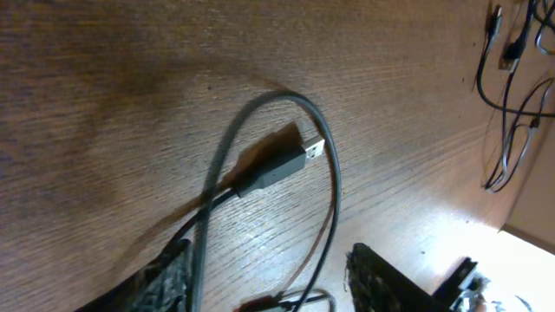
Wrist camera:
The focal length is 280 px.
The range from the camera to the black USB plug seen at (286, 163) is 136 millimetres.
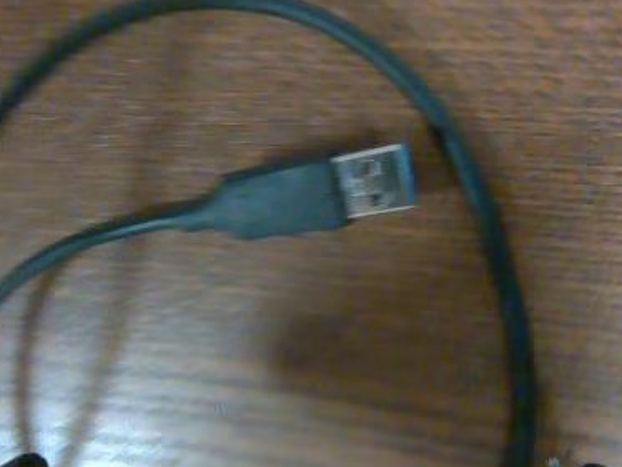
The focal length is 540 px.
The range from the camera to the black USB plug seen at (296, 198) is 107 millimetres.
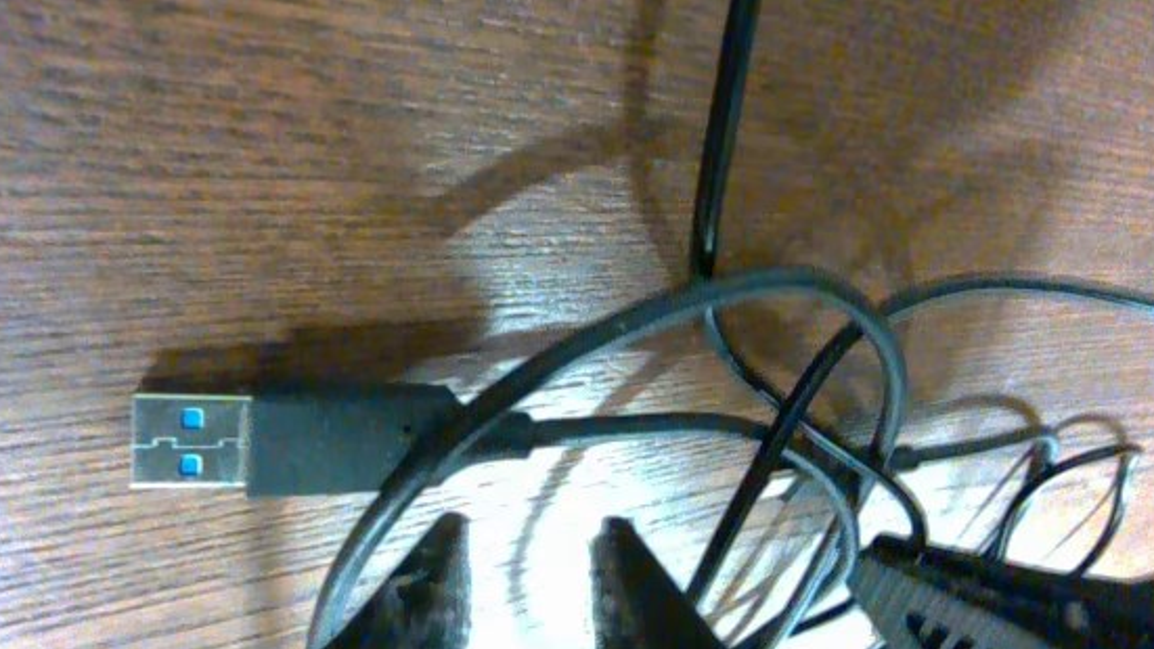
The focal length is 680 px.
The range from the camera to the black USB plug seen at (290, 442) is 88 millimetres.
